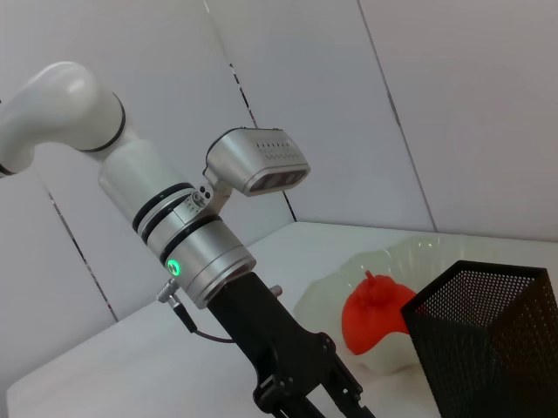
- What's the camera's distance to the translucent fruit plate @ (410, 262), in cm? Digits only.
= 63.0
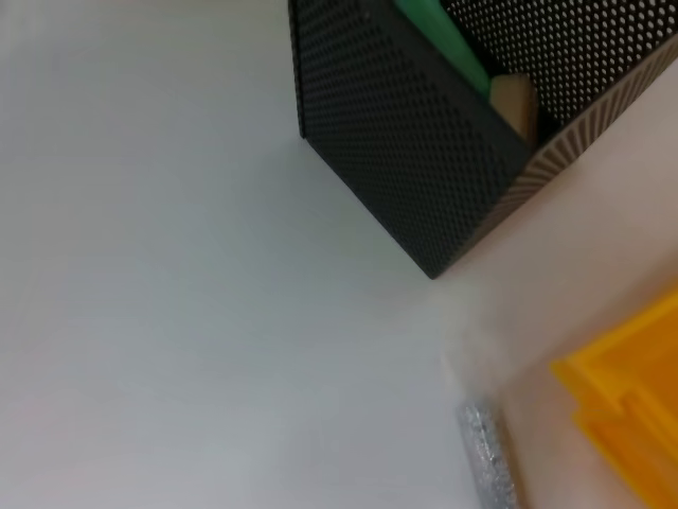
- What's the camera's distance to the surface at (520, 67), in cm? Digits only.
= 22.2
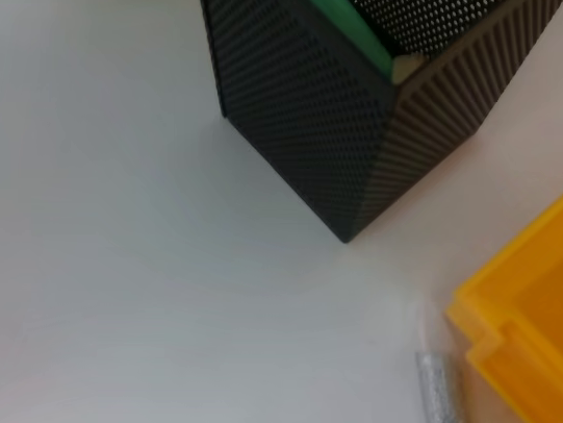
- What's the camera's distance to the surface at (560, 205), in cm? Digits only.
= 13.7
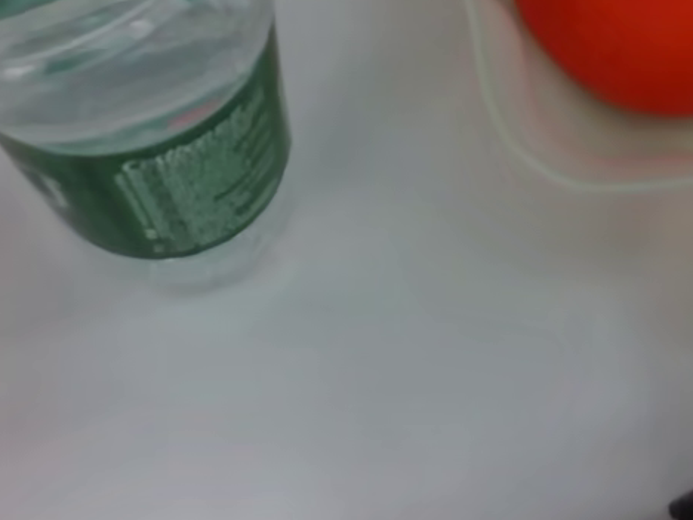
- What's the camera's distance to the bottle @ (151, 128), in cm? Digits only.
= 15.7
